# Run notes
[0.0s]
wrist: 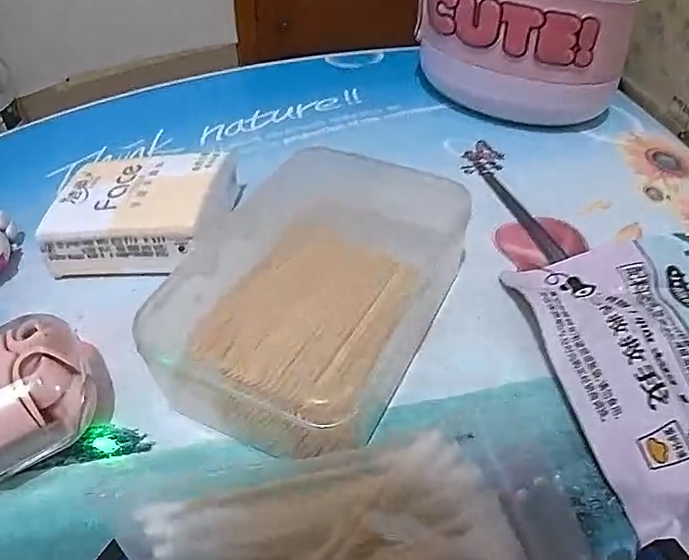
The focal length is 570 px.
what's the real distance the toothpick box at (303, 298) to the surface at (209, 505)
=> Approximately 6.6 cm.
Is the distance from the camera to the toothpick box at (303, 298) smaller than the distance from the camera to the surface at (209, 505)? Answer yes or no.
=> No.
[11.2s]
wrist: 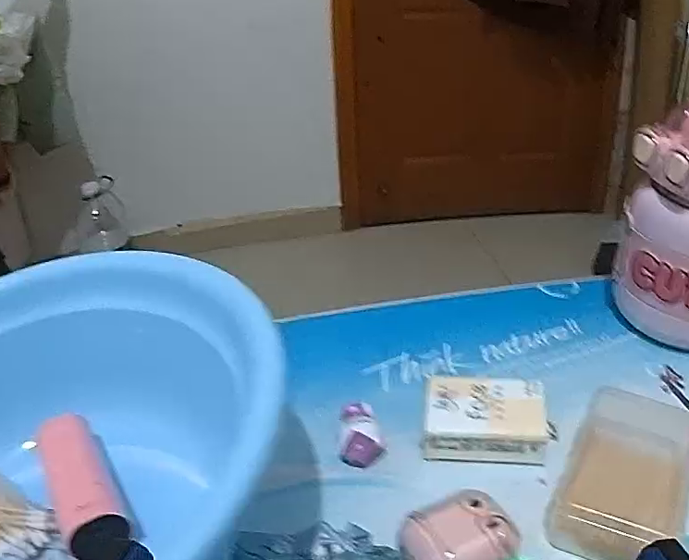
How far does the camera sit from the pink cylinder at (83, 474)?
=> Approximately 24.4 cm.
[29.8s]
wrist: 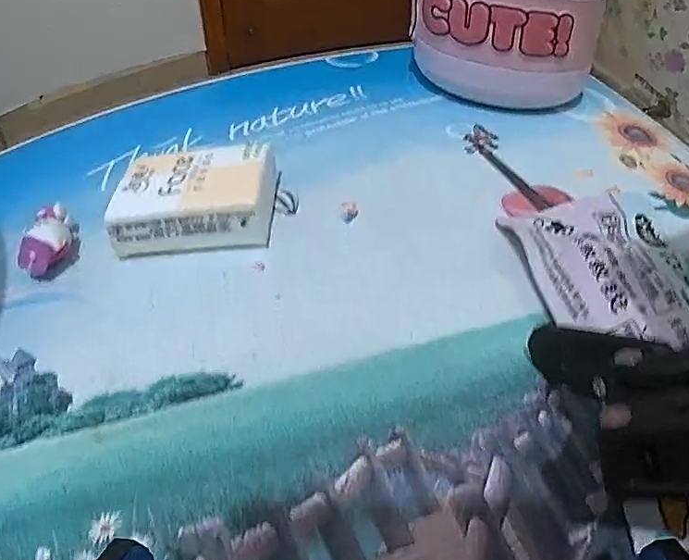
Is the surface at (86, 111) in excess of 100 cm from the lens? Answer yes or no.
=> Yes.
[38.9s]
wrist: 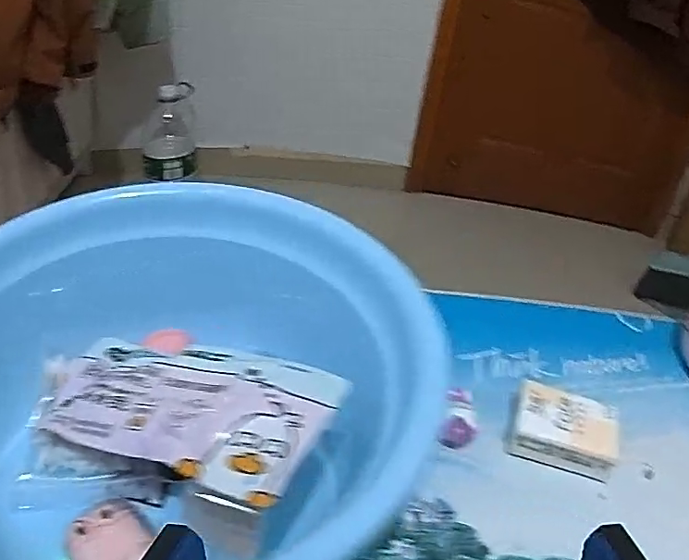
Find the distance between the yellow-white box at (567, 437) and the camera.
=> Approximately 28.8 cm.
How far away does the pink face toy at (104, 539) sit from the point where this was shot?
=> Approximately 20.4 cm.
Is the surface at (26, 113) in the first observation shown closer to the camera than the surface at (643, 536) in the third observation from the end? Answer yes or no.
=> No.
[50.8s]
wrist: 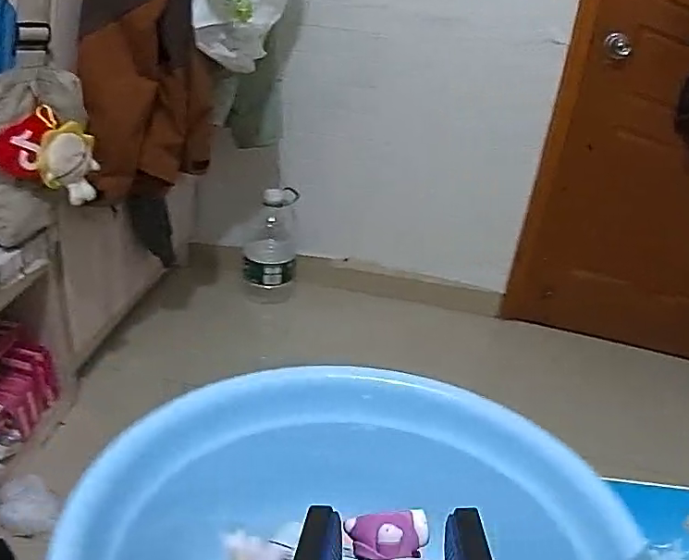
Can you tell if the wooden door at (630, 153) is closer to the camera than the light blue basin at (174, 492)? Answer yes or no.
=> No.
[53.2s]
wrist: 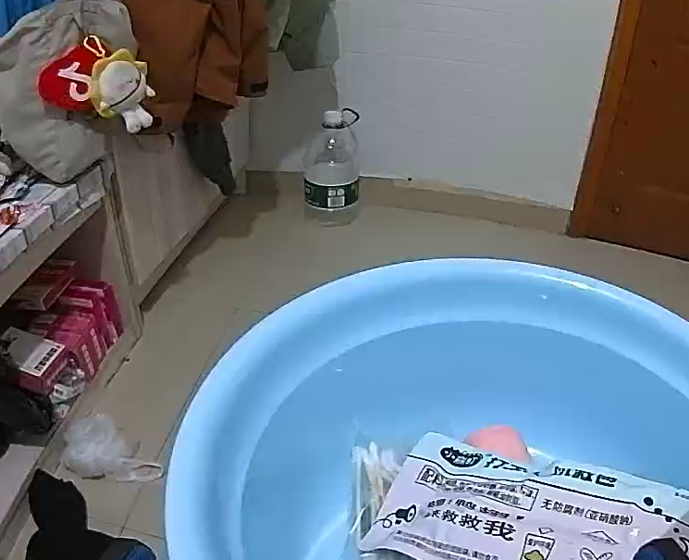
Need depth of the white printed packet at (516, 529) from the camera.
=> Approximately 19.6 cm.
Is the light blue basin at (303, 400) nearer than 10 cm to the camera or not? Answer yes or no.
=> No.
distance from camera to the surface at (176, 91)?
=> Approximately 93.3 cm.
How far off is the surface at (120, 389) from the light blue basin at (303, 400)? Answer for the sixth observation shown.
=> Approximately 97.9 cm.
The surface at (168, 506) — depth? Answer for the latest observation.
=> Approximately 16.0 cm.
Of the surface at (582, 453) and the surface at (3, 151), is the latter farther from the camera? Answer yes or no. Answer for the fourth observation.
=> Yes.
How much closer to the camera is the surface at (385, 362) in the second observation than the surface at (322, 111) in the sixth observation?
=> 127.8 cm.
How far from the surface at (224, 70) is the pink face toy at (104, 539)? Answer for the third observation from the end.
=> Approximately 155.8 cm.
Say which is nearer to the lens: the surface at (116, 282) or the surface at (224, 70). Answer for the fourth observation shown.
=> The surface at (116, 282).
